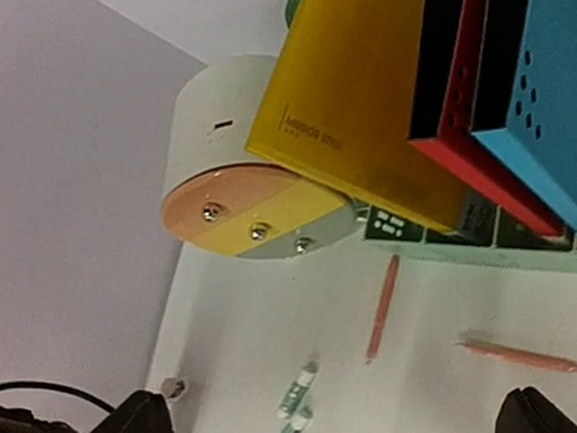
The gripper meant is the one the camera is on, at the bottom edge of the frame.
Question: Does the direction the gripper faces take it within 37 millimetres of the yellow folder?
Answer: nope

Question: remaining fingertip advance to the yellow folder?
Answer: 315 millimetres

